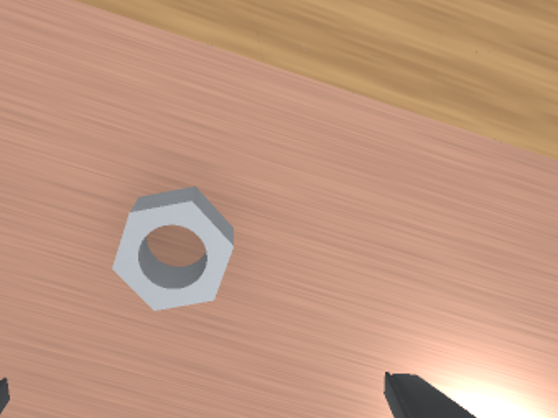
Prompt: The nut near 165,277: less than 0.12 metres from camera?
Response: nope

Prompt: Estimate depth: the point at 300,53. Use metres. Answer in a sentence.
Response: The camera's distance to the point at 300,53 comes out to 0.198 metres.

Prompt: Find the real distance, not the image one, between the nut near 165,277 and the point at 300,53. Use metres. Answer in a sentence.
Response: The direct distance between the nut near 165,277 and the point at 300,53 works out to 0.096 metres.

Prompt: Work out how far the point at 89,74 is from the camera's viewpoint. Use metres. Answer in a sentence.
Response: The point at 89,74 appears at a camera distance of 0.193 metres.

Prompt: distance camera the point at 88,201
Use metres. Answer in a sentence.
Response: In this image, the depth of the point at 88,201 is roughly 0.207 metres.

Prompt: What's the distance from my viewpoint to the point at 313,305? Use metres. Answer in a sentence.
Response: The z-distance from the camera to the point at 313,305 is 0.227 metres.

